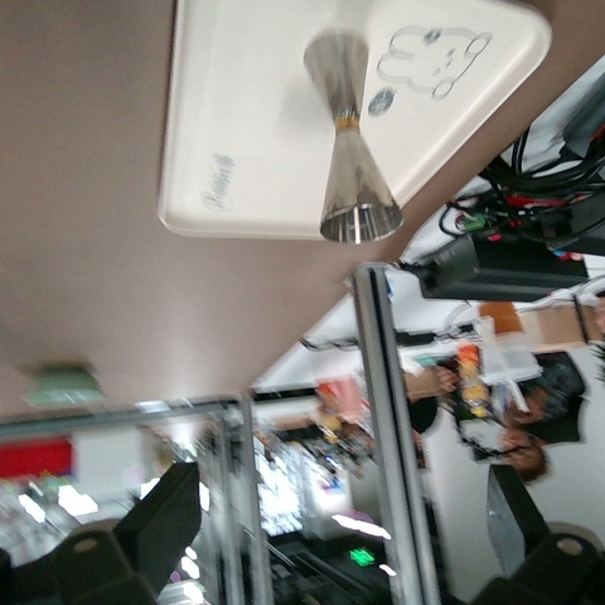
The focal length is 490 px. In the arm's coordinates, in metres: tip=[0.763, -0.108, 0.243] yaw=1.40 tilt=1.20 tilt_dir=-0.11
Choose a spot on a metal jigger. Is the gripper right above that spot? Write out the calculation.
Metal jigger: at (361, 208)
Going straight down, the gripper lands: above the image
Error right in the image: about 0.028 m
Error up in the image: about -0.062 m
Image right, in the arm's axes = (cos(yaw), sin(yaw)) = (cos(1.40), sin(1.40)) = (0.170, 0.985)
Image up, in the arm's axes = (-sin(yaw), cos(yaw)) = (-0.985, 0.170)
Move = error right * image right + error up * image up = 0.028 * (0.170, 0.985) + (-0.062) * (-0.985, 0.170) = (0.066, 0.017) m
New position = tip + move = (0.763, -0.108) + (0.066, 0.017) = (0.829, -0.091) m
Distance to move = sqrt(0.066^2 + 0.017^2) = 0.068 m
Lined up (within 0.02 m)? 0.068 >= 0.02, so no
